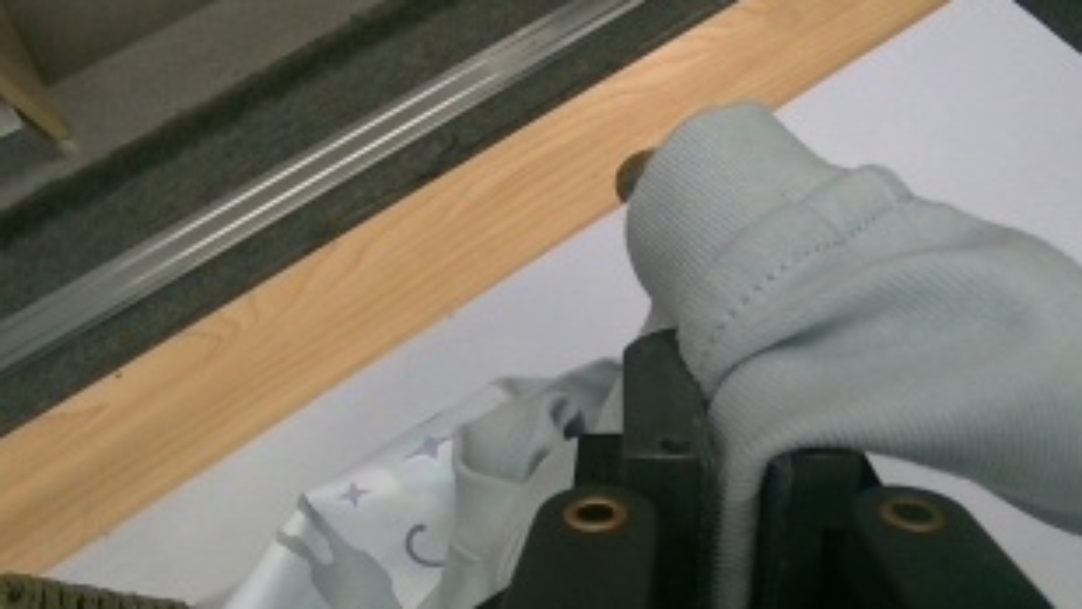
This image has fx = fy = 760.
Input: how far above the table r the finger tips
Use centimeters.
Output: 26.0 centimeters
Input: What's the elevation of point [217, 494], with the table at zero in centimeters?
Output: 1.5 centimeters
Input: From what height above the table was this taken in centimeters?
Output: 36.6 centimeters
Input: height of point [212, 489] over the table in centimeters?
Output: 1.6 centimeters
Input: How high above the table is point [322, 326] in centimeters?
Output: 0.0 centimeters
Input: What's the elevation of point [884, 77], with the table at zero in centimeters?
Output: 1.6 centimeters
